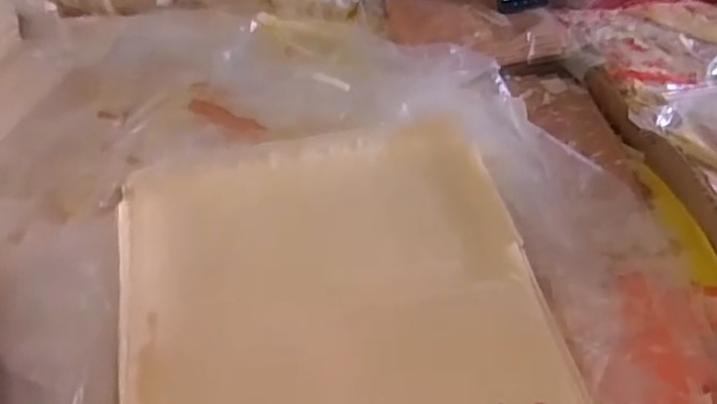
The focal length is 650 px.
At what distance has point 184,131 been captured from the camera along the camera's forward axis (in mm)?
734

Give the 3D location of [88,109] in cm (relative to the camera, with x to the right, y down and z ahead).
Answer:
(-29.8, -10.5, 76.6)

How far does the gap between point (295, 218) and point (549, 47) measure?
1.365ft

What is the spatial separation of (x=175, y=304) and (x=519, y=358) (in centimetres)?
28.6

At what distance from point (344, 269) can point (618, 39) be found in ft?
1.690

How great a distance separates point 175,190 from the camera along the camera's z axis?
0.642m

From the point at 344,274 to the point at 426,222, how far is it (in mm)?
91

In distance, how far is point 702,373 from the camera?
1.737 feet

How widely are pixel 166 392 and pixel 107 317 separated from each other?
0.082 metres

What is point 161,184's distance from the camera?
64.5 centimetres

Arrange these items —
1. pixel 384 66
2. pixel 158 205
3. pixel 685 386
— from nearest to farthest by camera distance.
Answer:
pixel 685 386 → pixel 158 205 → pixel 384 66

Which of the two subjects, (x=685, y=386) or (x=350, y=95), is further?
(x=350, y=95)

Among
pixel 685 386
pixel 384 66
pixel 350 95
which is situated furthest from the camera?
pixel 384 66

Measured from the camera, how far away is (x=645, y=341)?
1.798ft

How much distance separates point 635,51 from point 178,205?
1.968 feet

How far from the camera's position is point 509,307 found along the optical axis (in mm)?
542

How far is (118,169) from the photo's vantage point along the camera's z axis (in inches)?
27.72

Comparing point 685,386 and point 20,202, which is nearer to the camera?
point 685,386

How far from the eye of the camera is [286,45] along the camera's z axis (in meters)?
0.839

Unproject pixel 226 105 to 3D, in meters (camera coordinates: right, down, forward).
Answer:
(-0.148, -0.111, 0.763)

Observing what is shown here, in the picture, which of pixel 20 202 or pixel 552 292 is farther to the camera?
pixel 20 202

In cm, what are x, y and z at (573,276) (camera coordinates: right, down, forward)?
(19.2, 6.6, 57.0)

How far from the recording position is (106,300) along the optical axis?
0.560 m
